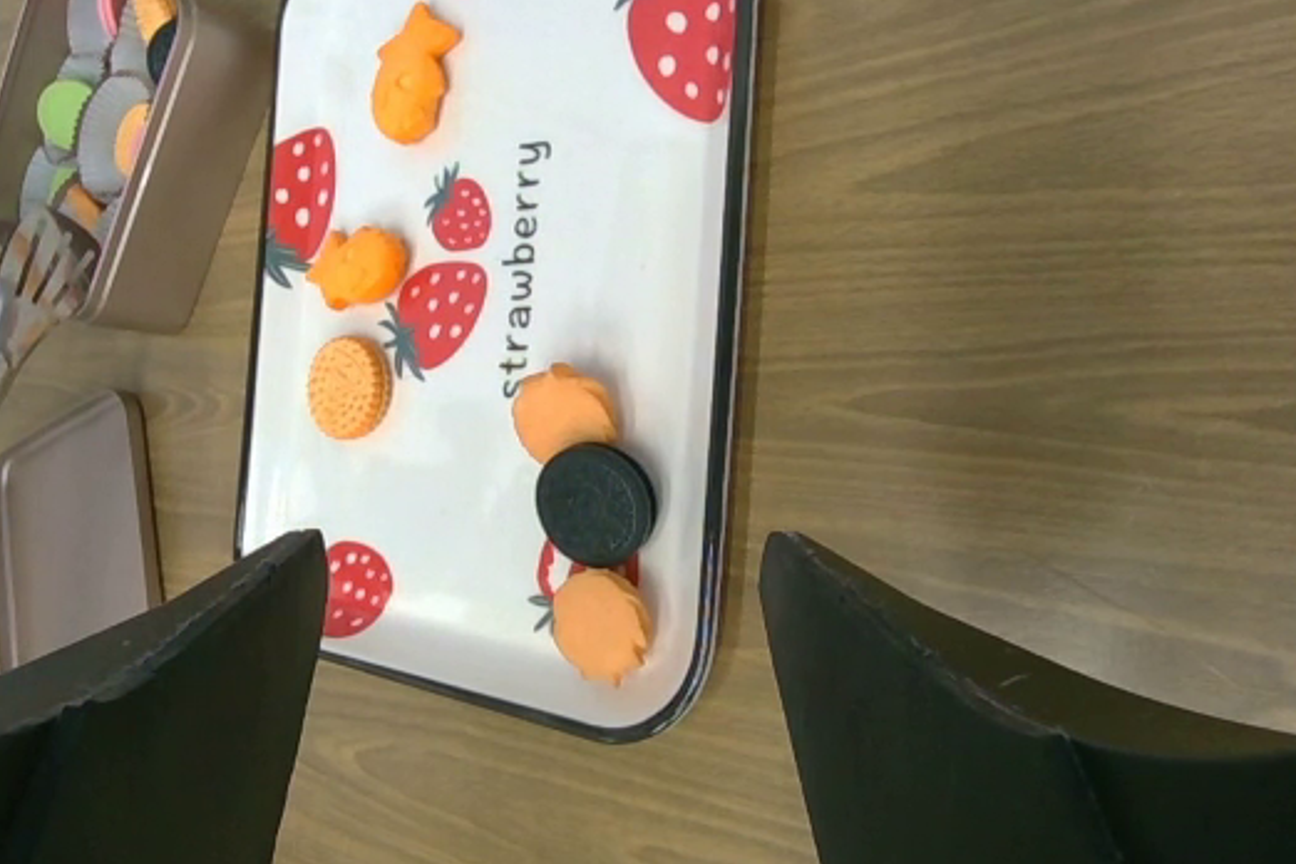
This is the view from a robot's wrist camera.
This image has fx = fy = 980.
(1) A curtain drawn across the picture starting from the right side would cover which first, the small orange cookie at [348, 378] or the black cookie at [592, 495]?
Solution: The black cookie.
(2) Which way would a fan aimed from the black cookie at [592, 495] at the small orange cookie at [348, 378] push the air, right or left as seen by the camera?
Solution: Left.
